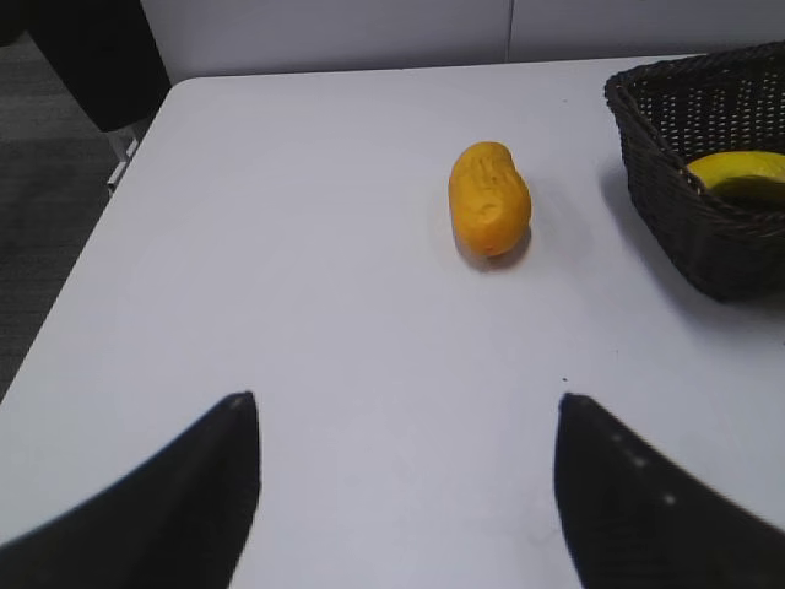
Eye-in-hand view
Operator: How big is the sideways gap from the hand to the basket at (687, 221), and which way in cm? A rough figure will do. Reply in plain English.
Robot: Lining my fingers up with the basket takes a sideways move of 19 cm to the right.
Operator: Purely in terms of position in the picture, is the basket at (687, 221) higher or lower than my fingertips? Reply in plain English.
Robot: The basket at (687, 221) is higher in the picture.
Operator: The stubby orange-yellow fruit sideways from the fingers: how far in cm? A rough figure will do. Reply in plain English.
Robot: The side-to-side move that centers the gripper on the stubby orange-yellow fruit is 7 cm to the right.
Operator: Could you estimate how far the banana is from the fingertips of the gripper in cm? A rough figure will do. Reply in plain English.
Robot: From the fingertips, the distance to the banana comes to 43 cm.
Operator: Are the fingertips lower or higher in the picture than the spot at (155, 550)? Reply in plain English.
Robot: The fingertips are higher in the picture.
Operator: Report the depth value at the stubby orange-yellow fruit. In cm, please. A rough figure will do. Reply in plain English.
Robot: The stubby orange-yellow fruit has a depth from the camera of 45 cm.
